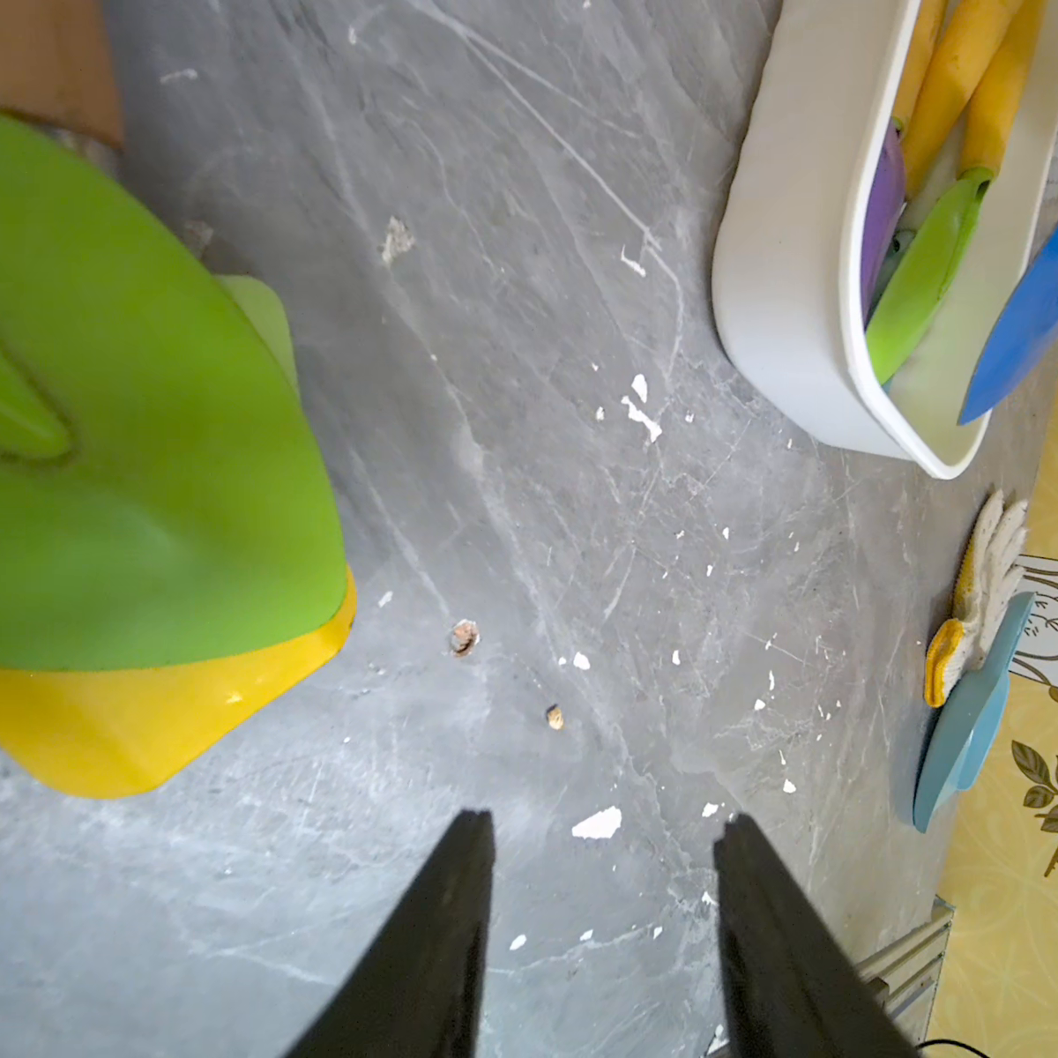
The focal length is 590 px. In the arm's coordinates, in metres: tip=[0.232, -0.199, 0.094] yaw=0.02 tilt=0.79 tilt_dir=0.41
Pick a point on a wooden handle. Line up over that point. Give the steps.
Wooden handle: pixel (17, 56)
Spot straight below the gripper: (368, 664)
Offset right in the picture ≈ -0.053 m
Offset up in the picture ≈ 0.112 m
Picture right, in the arm's axes = (cos(yaw), sin(yaw)) = (cos(0.02), sin(0.02)) = (1.000, 0.020)
Picture up, in the arm's axes = (-sin(yaw), cos(yaw)) = (-0.020, 1.000)
Move = offset right × picture right + offset up × picture up = -0.053 × (1.000, 0.020) + 0.112 × (-0.020, 1.000) = (-0.055, 0.111) m
New position = tip + move = (0.232, -0.199) + (-0.055, 0.111) = (0.177, -0.088) m
Length of the move = √((-0.055)² + 0.111²) = 0.124 m
Lined up to begin with (within 0.02 m)? 0.124 ≥ 0.02, so no
